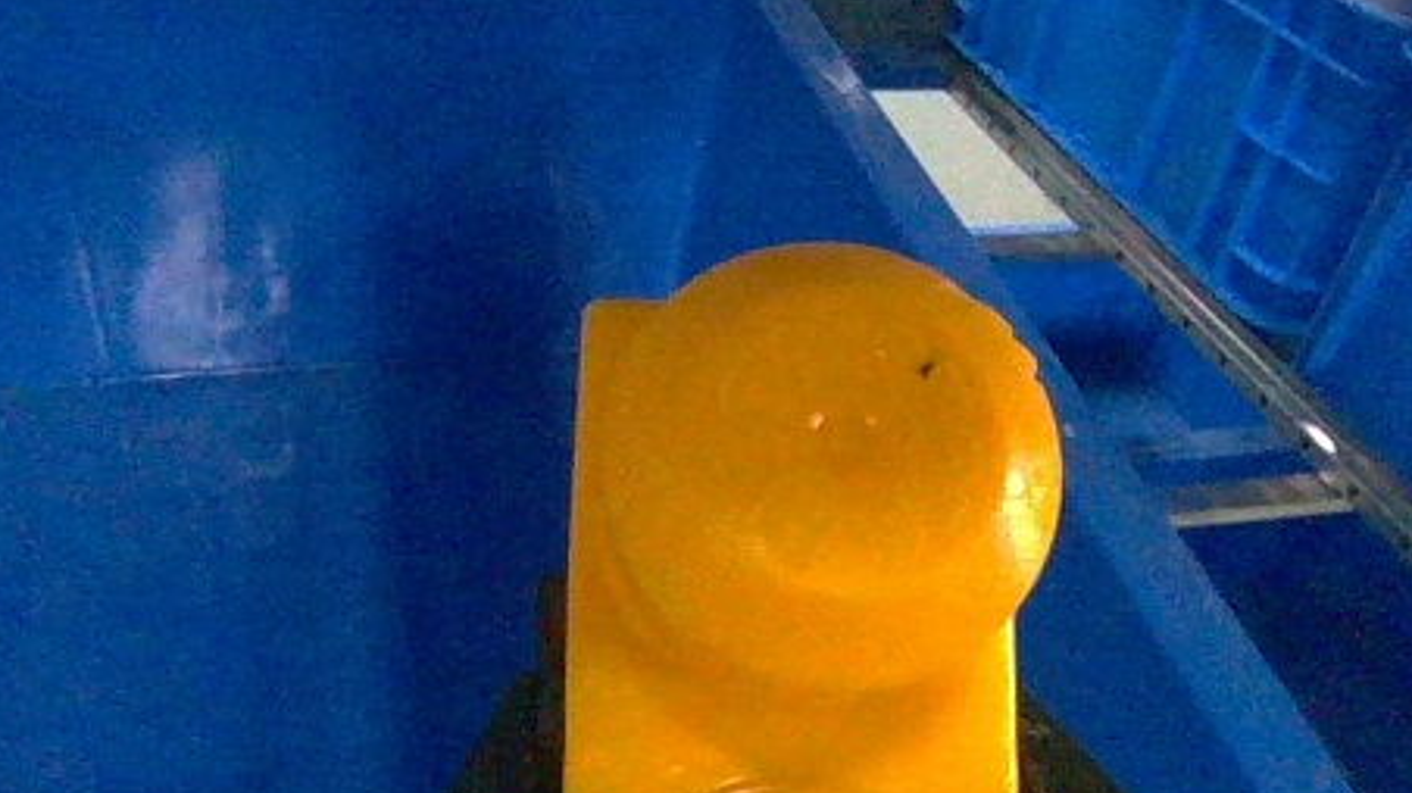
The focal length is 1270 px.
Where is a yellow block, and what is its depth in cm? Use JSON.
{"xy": [820, 504], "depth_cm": 6.8}
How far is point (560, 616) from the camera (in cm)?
8.7
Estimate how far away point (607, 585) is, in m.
0.08
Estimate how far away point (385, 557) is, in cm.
44.9
